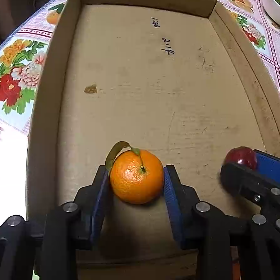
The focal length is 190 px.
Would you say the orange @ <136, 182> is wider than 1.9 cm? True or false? true
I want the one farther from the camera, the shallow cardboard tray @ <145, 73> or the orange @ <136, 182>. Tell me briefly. The shallow cardboard tray, I'd say.
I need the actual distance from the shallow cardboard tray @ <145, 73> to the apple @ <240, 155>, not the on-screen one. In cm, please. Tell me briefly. About 11.1 cm apart.
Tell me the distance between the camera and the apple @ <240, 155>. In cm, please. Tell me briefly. It's 13.0 cm away.
